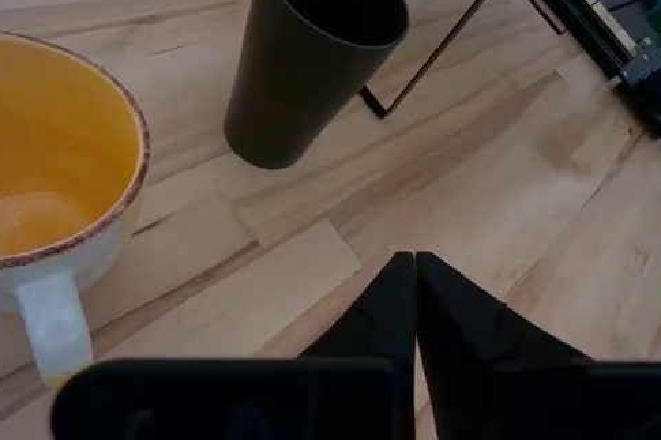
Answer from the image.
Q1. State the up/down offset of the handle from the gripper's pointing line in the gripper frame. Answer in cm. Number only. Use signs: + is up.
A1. -2.0

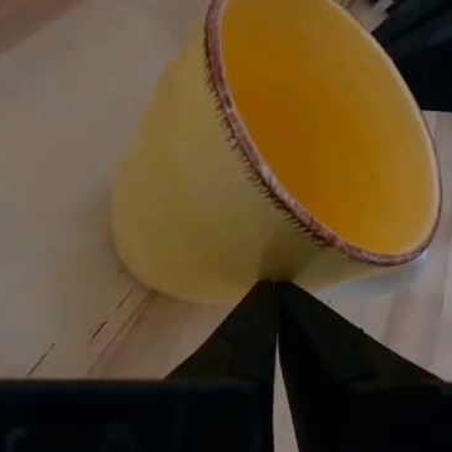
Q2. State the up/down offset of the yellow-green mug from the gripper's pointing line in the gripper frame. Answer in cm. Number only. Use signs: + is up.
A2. 3.6

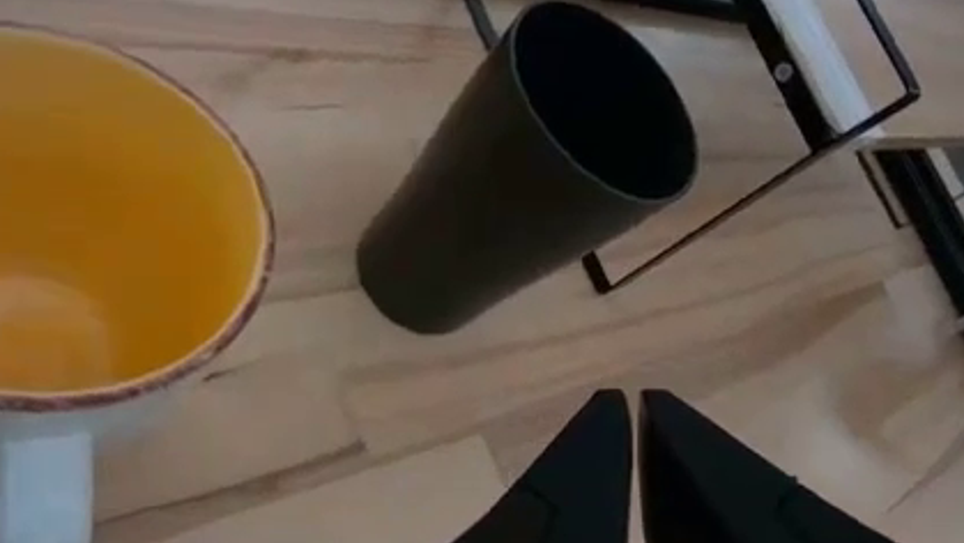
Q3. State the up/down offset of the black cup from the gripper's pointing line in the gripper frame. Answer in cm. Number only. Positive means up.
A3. 2.1

